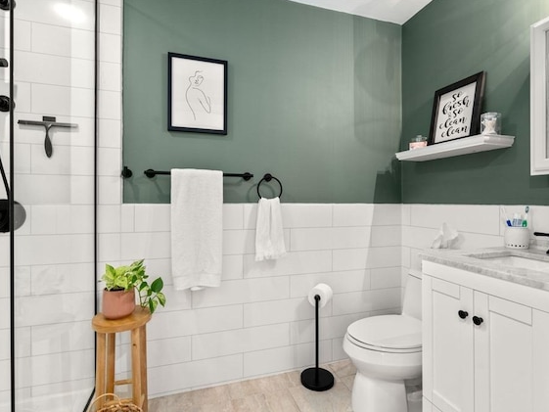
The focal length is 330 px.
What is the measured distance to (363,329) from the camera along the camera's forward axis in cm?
170

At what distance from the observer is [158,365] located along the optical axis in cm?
184

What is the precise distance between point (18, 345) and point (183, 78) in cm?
147

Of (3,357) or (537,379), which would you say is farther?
(3,357)

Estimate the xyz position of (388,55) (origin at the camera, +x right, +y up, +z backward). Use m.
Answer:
(0.82, 1.08, -2.33)

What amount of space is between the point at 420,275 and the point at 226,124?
146 cm

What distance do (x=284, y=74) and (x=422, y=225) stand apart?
4.40 ft

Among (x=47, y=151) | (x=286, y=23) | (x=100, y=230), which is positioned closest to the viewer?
(x=47, y=151)

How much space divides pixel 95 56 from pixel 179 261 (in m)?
1.18

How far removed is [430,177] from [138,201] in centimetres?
179

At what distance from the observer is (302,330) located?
2.13 m

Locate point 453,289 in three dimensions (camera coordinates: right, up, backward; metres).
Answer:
(0.68, -0.32, -1.23)

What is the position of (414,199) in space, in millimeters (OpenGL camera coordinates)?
(967, 47, -2245)

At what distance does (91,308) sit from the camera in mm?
1729

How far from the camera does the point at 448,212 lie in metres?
1.96

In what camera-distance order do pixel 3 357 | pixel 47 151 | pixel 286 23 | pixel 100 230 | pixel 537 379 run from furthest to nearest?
pixel 286 23 > pixel 100 230 > pixel 47 151 > pixel 3 357 > pixel 537 379

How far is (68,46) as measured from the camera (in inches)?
59.4

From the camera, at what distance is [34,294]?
1.20 m

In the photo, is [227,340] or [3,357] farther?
[227,340]

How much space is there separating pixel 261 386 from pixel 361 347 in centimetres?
74

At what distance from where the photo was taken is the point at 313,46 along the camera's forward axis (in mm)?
2152

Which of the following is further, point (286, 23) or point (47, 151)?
point (286, 23)

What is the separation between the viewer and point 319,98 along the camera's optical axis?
2163mm
